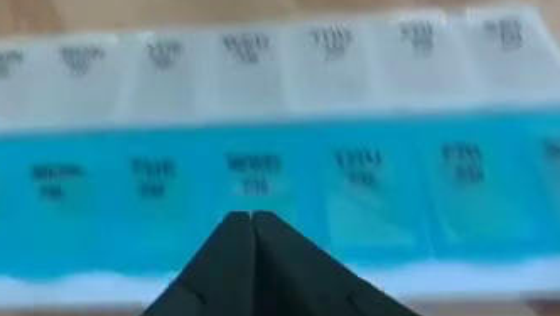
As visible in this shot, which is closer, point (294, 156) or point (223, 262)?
point (223, 262)

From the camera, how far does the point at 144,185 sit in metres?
0.131

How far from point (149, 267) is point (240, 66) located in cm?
6.6

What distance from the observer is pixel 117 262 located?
0.392 feet

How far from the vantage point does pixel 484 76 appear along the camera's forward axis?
0.161 m

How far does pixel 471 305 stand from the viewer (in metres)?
0.157

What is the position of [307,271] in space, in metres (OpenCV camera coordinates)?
(0.004, 0.016, 0.080)

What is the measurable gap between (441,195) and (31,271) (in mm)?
96

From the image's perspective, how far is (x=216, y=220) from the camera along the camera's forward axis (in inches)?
5.01

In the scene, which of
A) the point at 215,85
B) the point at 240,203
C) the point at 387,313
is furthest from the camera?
the point at 215,85

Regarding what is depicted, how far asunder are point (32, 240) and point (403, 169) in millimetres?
90

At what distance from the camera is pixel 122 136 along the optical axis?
0.140 m

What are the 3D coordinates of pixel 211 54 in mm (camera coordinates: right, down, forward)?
(-20, -30, 160)

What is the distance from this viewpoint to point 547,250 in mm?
130

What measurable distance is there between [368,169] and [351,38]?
4.9 centimetres

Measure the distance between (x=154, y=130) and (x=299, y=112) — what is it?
39 mm

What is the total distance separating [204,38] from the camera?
0.165 meters

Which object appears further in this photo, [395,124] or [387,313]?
[395,124]

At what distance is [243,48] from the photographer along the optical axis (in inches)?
6.42

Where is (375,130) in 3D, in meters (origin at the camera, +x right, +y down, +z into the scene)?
(0.024, -0.007, 0.146)

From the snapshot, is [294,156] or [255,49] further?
[255,49]

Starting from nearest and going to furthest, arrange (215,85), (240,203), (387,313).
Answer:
(387,313), (240,203), (215,85)
